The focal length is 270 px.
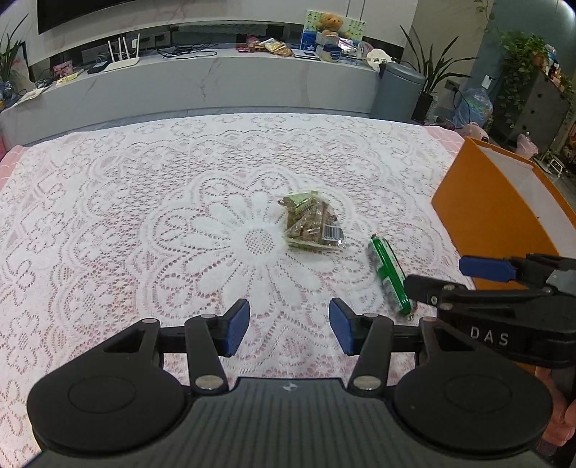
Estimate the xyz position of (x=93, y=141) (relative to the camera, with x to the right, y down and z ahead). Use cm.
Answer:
(-34.1, -17.2, 35.3)

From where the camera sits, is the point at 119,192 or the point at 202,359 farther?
the point at 119,192

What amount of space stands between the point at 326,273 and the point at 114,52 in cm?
170.0

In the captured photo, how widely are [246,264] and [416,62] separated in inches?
78.12

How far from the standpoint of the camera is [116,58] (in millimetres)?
1037

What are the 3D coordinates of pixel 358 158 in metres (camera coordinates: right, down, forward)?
(0.107, -0.126, 0.395)

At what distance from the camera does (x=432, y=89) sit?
4.923 feet

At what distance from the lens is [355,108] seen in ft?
4.929

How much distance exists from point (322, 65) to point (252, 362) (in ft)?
4.964

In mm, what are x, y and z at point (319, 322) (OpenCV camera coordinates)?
(25, 70, 220)

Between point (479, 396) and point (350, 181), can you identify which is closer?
point (479, 396)

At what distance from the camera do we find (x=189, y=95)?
4.054 ft

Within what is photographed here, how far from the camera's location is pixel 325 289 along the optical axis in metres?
0.242

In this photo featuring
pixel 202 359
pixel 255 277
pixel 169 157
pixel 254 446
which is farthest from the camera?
pixel 169 157

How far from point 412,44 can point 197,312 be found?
6.708ft

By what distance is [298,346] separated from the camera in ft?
0.670

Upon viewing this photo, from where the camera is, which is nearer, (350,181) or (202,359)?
(202,359)

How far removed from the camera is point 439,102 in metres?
1.798

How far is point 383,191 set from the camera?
0.350 meters

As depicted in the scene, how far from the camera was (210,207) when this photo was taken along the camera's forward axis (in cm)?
28.8

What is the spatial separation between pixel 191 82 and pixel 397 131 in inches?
46.31

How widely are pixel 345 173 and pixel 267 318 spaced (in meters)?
0.237

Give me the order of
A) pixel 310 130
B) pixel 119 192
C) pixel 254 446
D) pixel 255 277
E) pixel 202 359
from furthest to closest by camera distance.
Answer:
pixel 310 130 → pixel 119 192 → pixel 255 277 → pixel 202 359 → pixel 254 446
